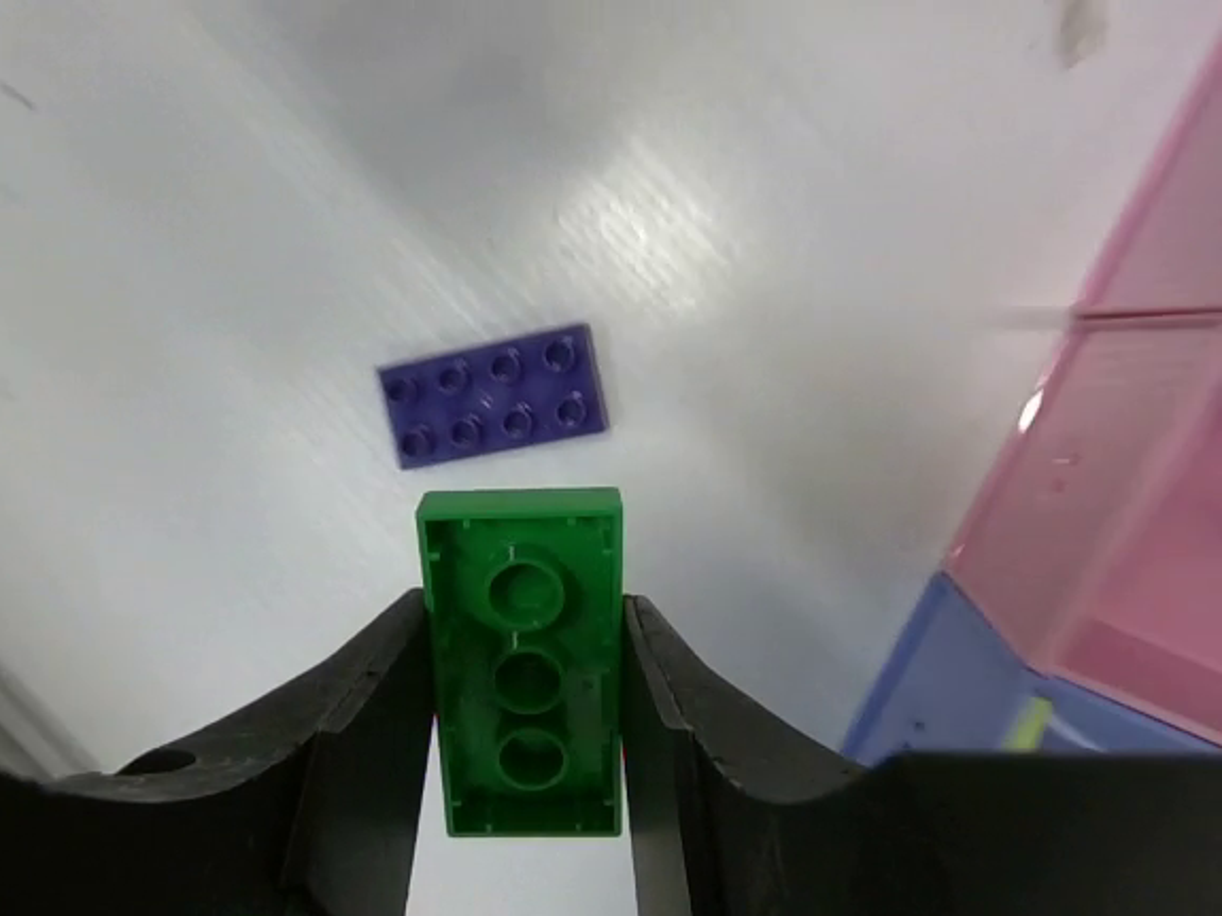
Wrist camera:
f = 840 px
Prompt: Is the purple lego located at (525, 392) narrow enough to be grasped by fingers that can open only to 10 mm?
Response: Nope.

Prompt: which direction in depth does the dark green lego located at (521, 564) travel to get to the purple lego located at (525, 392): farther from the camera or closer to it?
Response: farther

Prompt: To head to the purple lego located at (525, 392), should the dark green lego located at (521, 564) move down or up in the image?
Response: up

